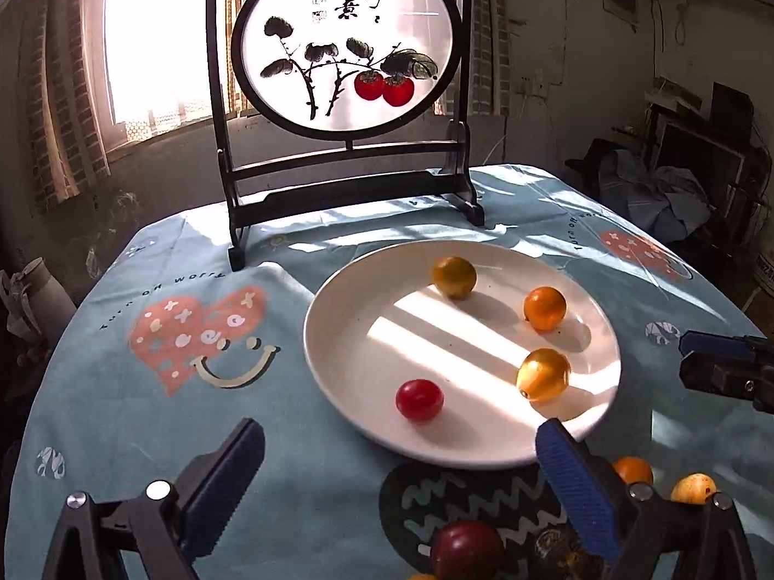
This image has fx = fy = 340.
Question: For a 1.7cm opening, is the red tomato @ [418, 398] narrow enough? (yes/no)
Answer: no

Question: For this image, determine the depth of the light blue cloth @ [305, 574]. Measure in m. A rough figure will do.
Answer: It's about 0.15m away.

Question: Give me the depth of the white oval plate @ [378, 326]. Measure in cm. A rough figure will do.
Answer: Roughly 29cm.

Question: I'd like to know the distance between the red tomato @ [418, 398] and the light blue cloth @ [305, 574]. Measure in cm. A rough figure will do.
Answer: About 13cm.

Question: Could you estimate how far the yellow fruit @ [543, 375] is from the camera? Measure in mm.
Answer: The camera is 210mm from the yellow fruit @ [543, 375].

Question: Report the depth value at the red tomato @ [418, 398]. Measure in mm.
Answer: 208mm or so.

